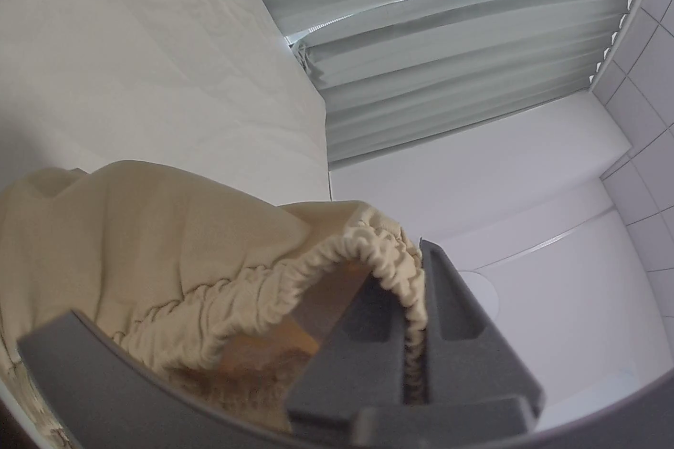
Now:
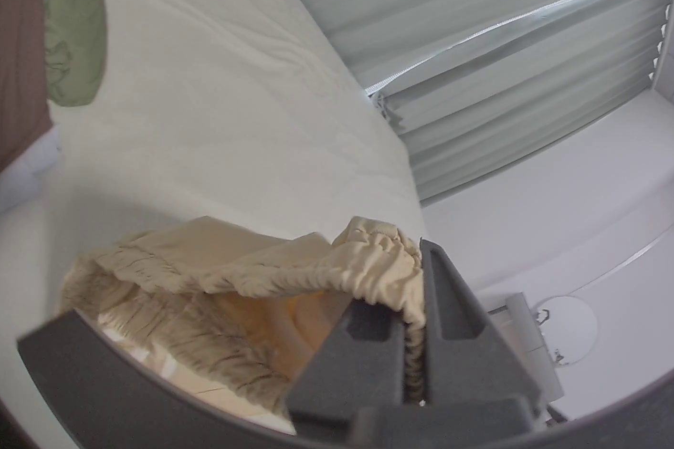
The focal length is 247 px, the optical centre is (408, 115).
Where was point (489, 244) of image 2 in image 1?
[402, 212]
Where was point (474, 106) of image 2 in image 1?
[402, 71]
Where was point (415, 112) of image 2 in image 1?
[337, 68]
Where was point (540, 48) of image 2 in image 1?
[478, 24]
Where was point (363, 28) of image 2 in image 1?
out of view
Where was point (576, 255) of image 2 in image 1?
[487, 235]
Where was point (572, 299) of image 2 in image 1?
[478, 276]
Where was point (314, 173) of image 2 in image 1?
[181, 115]
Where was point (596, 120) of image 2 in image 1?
[527, 109]
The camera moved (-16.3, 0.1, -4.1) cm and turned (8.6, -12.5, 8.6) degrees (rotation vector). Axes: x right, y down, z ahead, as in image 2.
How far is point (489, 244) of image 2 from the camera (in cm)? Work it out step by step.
In image 1: (402, 212)
Lens distortion: too large to triangulate
Depth ≈ 192.1 cm
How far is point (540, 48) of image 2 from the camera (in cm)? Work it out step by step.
In image 1: (478, 24)
Lens distortion: too large to triangulate
Depth ≈ 137.8 cm
